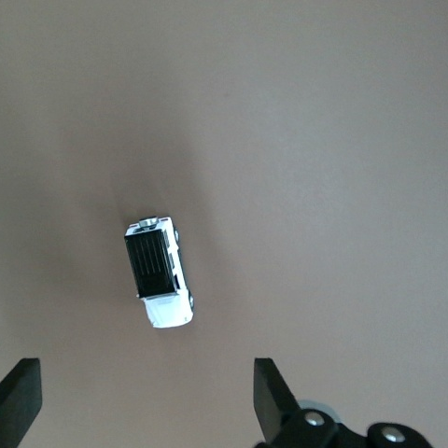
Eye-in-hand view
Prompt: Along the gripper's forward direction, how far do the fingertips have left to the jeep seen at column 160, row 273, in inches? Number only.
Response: 8.6

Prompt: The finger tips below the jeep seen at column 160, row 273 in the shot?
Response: yes

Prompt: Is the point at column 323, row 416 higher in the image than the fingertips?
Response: no

